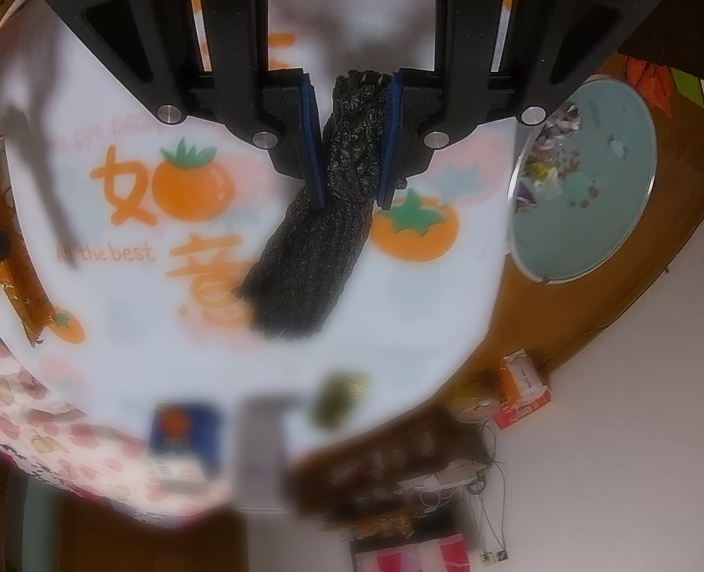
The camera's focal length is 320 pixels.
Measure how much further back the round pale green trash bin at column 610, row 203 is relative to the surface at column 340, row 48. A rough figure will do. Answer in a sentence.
The extra depth of the round pale green trash bin at column 610, row 203 over the surface at column 340, row 48 is 16 centimetres.
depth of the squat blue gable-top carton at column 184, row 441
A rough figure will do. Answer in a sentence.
The squat blue gable-top carton at column 184, row 441 is at a depth of 30 centimetres.
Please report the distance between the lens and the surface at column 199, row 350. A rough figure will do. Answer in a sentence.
The surface at column 199, row 350 lies at roughly 27 centimetres from the camera.
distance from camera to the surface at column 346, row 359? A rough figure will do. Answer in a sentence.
From the lens, the surface at column 346, row 359 is about 30 centimetres away.
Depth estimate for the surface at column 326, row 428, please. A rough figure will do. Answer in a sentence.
From the lens, the surface at column 326, row 428 is about 37 centimetres away.
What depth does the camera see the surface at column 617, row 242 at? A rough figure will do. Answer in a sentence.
From the viewpoint of this photo, the surface at column 617, row 242 is 27 centimetres away.
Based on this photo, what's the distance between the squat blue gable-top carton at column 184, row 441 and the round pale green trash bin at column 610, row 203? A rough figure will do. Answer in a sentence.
A string stretched from the squat blue gable-top carton at column 184, row 441 to the round pale green trash bin at column 610, row 203 would measure 59 centimetres.
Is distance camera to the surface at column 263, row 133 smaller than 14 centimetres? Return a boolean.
true
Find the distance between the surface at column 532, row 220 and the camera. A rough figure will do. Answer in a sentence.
Measured from the camera, the surface at column 532, row 220 is 35 centimetres away.
